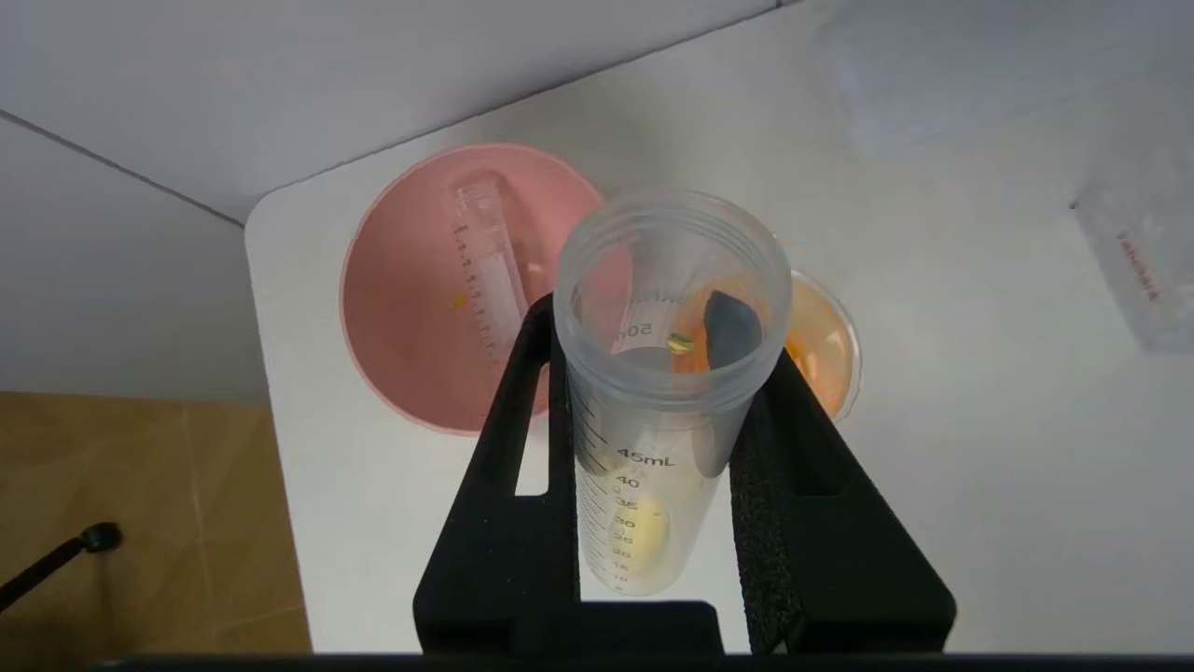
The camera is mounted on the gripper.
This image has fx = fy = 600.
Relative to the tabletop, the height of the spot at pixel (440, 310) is 0.018 m.
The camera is 0.356 m above the tabletop.
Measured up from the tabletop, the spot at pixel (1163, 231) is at 0.000 m.
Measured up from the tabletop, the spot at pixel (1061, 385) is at 0.000 m.
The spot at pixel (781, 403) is 0.256 m above the tabletop.
